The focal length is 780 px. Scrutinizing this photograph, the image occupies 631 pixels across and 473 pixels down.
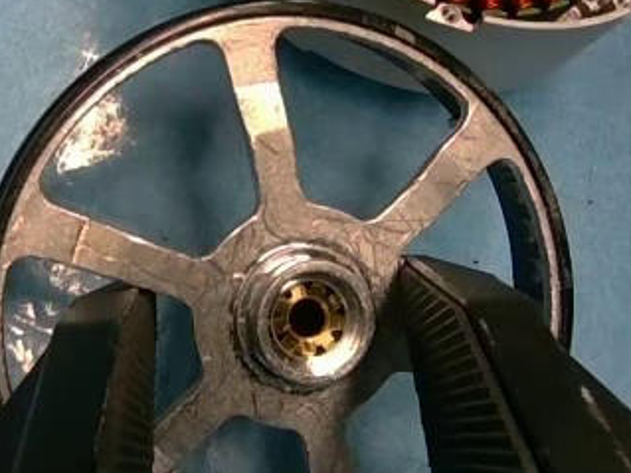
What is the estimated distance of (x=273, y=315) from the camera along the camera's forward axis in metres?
0.102

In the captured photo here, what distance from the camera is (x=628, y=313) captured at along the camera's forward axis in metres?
0.160

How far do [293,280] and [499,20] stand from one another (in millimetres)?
56

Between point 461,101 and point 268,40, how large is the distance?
3.0 cm

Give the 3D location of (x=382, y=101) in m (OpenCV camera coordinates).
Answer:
(0.013, -0.026, 0.153)

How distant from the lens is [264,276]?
10.3cm

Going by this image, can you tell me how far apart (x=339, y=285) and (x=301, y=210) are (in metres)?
0.012

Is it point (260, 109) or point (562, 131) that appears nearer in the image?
point (260, 109)

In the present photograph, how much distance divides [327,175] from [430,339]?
0.172ft

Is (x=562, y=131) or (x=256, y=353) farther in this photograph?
(x=562, y=131)

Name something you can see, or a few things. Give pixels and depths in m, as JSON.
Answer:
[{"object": "spoked rotor", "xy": [273, 299], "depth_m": 0.102}]

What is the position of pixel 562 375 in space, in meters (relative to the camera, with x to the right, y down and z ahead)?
(0.023, 0.013, 0.078)

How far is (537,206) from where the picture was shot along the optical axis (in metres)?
0.121

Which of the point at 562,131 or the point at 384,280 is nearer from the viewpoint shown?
the point at 384,280

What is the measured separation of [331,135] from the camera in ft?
0.474

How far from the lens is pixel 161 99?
13.6cm

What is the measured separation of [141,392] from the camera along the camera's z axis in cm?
8.9

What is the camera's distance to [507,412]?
0.075 metres
